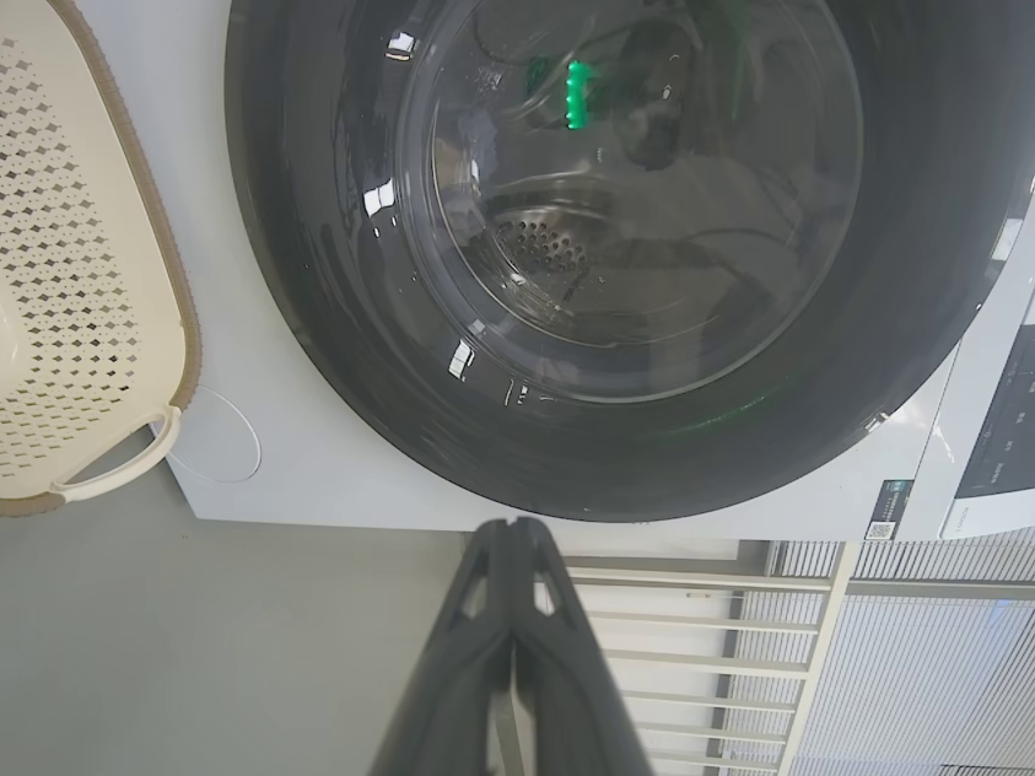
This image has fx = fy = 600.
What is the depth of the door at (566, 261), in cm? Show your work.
Physical size ≈ 44.6 cm
Edge pixels: (259, 261), (991, 261)
Size in pixels = 991 - 259 = 732 px
Depth = focal length · physical size / size in pixels = 600 · 44.6 / 732 = 36.6 cm
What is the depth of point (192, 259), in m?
0.445
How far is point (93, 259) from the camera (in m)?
0.421
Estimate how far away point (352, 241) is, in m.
0.393
